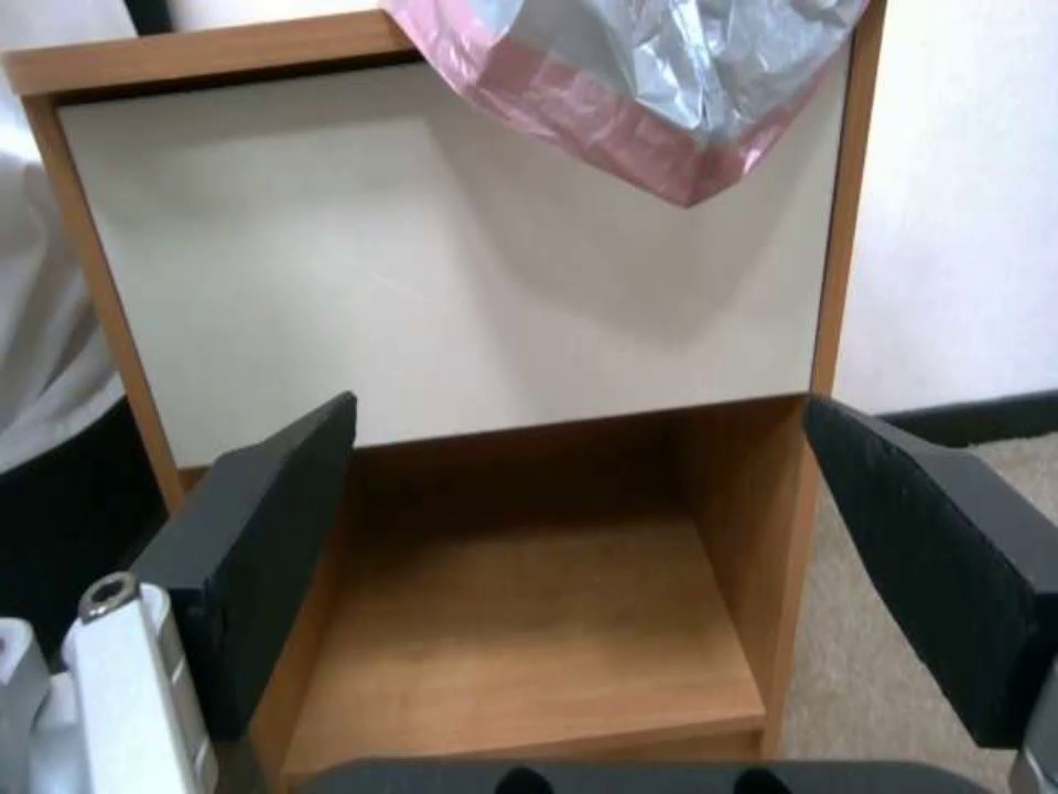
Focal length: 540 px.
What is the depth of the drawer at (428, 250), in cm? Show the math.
Actual size ≈ 35.3 cm
Edge pixels: (116, 288), (830, 203)
Size in pixels = √((830 - 116)² + (288 - 203)²) = 719 px
Depth = focal length × actual size / size in pixels = 540 × 35.3 / 719 = 26.5 cm
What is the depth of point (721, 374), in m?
0.293
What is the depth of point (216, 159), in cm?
24.2
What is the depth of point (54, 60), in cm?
21.7
